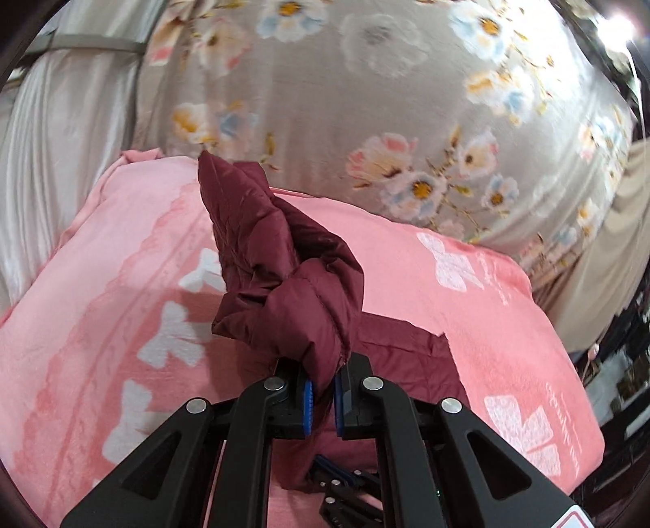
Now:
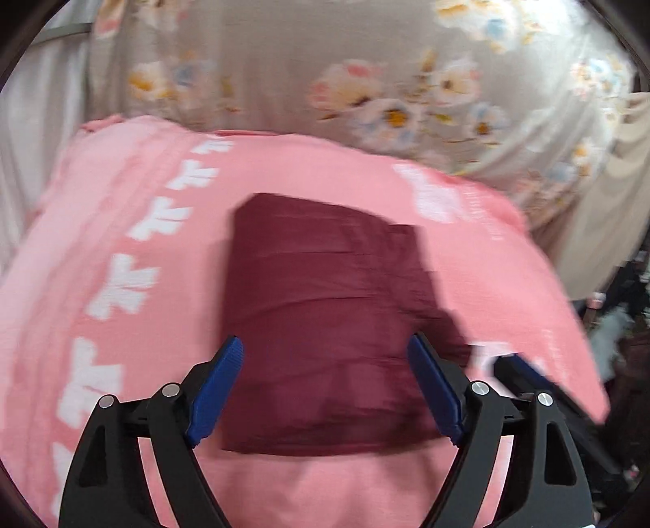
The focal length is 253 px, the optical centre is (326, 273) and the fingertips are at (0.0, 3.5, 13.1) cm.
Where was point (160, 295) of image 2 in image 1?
[219, 351]
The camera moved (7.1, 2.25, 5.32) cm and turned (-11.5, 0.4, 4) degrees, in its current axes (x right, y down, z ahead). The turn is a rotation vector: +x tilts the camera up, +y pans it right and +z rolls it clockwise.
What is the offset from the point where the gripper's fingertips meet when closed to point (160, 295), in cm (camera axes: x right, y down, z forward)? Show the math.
Match in image 1: (219, 351)
Lens distortion: too large to triangulate
Estimated depth ≈ 27.3 cm
Right of the camera ≈ -21.3 cm
Down from the camera ≈ 2.8 cm
Offset = (right, down, depth) − fingertips = (-21.3, 2.8, 27.3) − (0.0, 3.5, 13.1) = (-21.3, -0.7, 14.2) cm
Would the fingertips close on that exact spot? no
